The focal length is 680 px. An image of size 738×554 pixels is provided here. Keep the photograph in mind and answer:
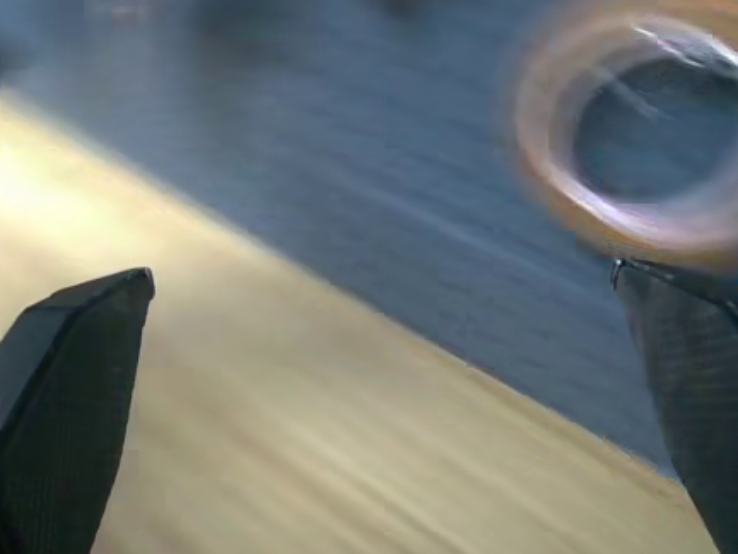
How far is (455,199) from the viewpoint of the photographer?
0.353 meters

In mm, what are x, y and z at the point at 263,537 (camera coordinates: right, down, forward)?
(-48, 117, 308)

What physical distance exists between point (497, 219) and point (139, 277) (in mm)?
264

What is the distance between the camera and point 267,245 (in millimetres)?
442

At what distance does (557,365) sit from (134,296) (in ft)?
1.042

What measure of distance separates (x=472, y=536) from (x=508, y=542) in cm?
1.6

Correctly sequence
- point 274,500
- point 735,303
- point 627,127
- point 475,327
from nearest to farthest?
point 735,303
point 627,127
point 274,500
point 475,327

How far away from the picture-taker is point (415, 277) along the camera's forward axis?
1.332 ft

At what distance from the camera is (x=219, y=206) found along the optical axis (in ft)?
1.620

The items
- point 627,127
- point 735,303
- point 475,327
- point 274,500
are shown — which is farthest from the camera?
point 475,327

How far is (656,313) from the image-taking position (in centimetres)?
9.6

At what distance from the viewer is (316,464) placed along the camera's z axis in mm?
337

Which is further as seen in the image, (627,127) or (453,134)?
(453,134)

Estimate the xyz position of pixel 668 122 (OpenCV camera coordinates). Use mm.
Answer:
(112, -59, 256)

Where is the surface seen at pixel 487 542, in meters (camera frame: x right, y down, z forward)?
(0.053, 0.120, 0.318)

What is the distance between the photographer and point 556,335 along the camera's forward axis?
14.55 inches

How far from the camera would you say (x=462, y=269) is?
381mm

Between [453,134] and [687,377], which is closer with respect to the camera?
[687,377]

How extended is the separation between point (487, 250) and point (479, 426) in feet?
0.302

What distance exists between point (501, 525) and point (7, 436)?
11.61 inches

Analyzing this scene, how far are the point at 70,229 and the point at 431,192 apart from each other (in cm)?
25.8

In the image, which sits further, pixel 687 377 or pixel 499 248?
pixel 499 248

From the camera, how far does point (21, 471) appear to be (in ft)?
0.212
